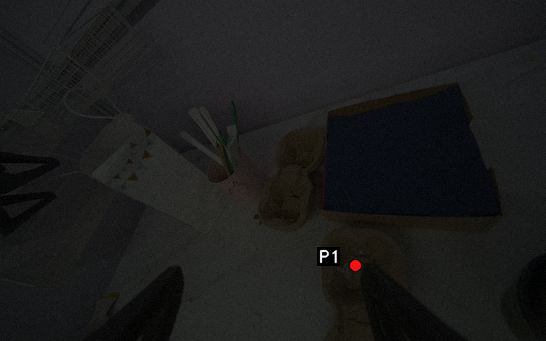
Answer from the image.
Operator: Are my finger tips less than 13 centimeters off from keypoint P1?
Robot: no
